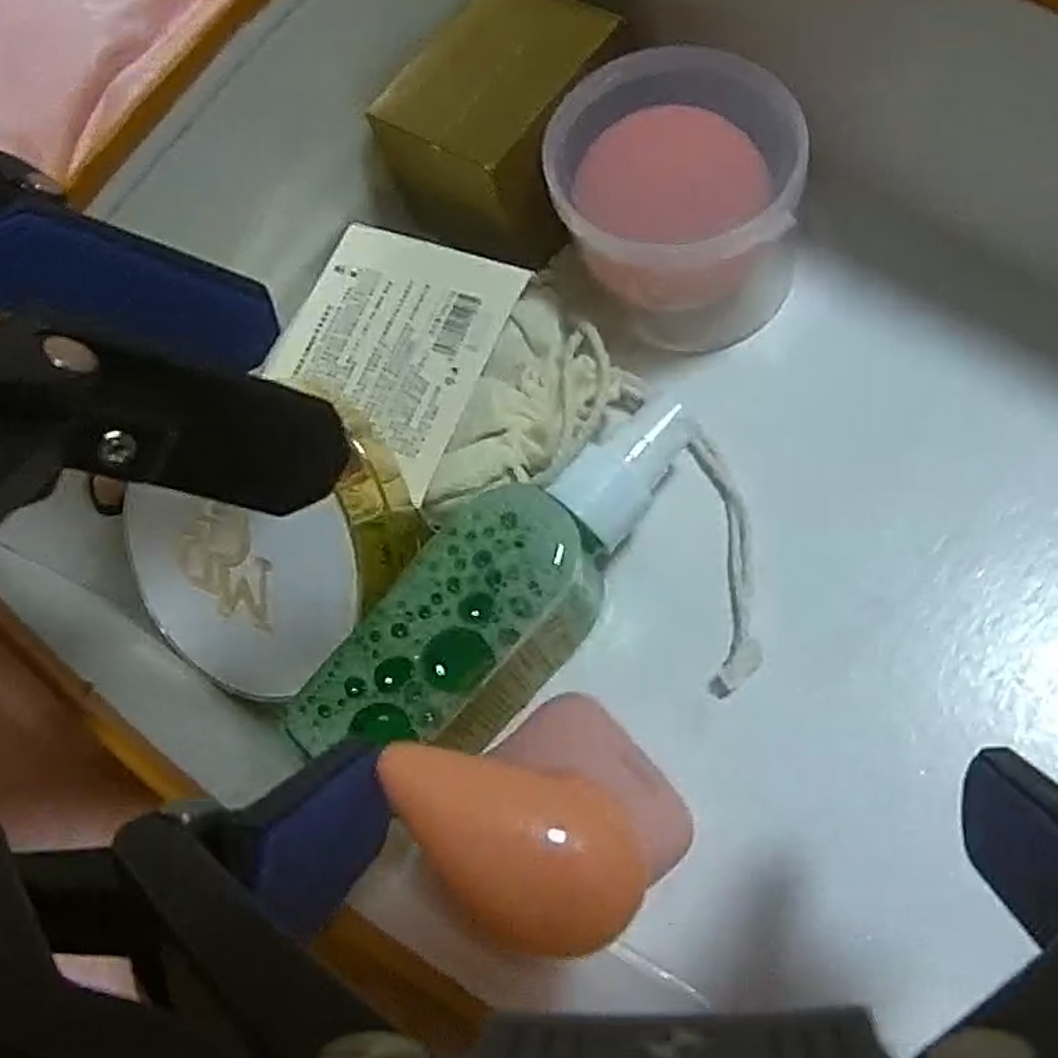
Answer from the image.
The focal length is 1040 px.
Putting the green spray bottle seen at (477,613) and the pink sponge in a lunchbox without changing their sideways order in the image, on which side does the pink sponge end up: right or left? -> right
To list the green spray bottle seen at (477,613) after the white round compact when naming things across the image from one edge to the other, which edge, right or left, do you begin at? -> left
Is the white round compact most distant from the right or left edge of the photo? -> right
